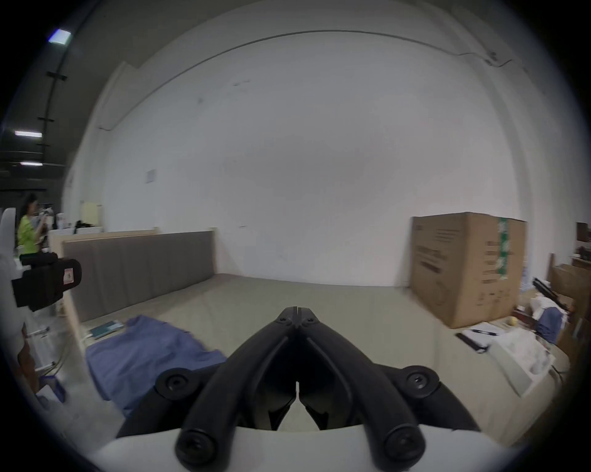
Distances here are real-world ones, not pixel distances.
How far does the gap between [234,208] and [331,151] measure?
2.824ft

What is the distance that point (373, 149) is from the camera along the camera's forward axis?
3.514ft

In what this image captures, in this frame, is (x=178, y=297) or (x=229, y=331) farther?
(x=178, y=297)

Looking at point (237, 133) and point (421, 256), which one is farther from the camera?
point (237, 133)

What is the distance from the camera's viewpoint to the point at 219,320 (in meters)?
0.641

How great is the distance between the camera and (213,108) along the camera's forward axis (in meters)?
1.336

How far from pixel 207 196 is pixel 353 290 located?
1.382 meters

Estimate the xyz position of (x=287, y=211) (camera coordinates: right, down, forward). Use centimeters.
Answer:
(-5.9, -17.8, 124.2)

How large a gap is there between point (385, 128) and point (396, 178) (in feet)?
1.294

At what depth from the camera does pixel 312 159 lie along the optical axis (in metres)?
1.175

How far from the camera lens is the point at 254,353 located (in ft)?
0.205

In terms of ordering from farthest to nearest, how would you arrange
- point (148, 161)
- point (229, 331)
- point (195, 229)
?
point (148, 161)
point (195, 229)
point (229, 331)

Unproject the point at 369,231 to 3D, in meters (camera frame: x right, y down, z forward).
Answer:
(0.502, -0.035, 1.123)

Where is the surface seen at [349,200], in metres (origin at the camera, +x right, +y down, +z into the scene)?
(0.369, -0.244, 1.140)

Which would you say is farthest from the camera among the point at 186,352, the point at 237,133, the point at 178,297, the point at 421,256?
the point at 237,133

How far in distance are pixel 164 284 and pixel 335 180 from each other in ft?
4.246

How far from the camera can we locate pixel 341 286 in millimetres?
1123

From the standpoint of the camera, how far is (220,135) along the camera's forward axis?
4.361ft

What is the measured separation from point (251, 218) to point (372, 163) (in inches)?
38.39

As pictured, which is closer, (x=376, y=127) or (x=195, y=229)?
(x=376, y=127)

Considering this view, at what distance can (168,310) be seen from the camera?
2.116ft

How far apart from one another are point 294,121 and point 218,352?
4.875 feet

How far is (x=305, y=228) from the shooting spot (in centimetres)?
122.0
